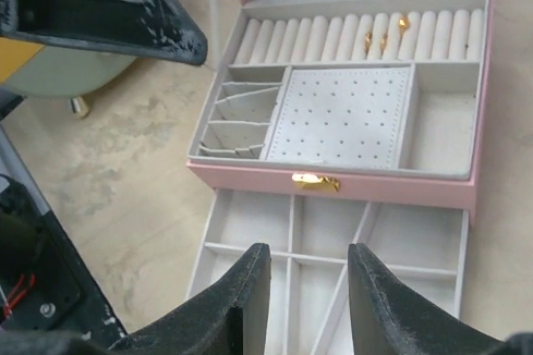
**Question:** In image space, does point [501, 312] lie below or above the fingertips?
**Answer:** below

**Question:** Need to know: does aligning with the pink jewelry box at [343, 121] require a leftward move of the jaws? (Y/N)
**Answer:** N

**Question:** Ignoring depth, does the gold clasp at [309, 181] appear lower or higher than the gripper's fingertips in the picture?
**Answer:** higher

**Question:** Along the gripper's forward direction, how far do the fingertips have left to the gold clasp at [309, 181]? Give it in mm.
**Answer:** 154 millimetres

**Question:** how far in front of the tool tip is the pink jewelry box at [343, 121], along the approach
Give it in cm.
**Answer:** 19.9 centimetres

